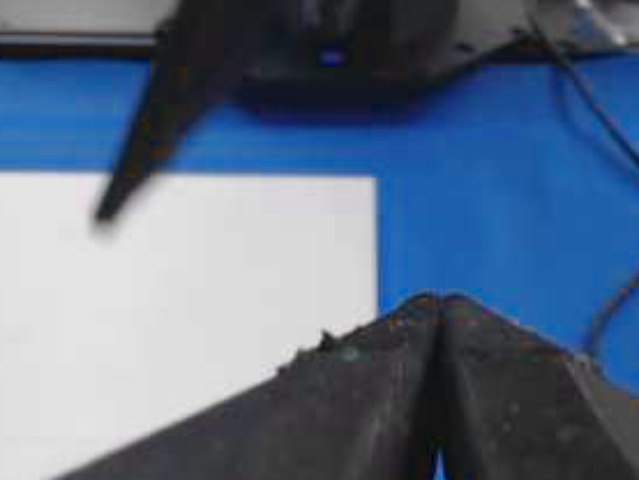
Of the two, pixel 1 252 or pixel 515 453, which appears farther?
pixel 1 252

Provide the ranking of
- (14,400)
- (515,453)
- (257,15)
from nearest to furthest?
(515,453), (257,15), (14,400)

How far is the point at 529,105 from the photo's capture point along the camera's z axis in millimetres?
743

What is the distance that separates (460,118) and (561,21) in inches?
4.85

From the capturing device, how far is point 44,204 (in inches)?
25.94

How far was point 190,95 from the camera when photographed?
0.954 ft

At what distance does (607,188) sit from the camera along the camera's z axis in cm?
67.7

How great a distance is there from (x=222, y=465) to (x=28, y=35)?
2.425ft

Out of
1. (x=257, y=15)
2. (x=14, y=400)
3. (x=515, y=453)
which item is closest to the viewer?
(x=515, y=453)

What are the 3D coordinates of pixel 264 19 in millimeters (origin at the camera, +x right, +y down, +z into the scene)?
(-11, -43, 291)

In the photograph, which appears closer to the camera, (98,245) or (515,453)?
(515,453)

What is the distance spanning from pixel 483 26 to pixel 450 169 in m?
0.126

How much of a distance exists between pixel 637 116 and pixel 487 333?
0.655m

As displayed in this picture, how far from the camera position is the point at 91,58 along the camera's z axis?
0.781m

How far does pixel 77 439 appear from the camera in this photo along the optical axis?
52.3 centimetres

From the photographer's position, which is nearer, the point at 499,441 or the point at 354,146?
the point at 499,441

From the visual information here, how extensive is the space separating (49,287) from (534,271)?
200mm

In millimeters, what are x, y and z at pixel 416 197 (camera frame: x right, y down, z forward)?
(44, -19, 665)

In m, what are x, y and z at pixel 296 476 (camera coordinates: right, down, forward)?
(-0.001, 0.011, 0.068)

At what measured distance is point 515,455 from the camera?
0.236 feet

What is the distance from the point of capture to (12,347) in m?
0.569

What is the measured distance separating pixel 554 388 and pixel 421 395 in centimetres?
1.8

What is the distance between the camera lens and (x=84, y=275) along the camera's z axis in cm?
60.9
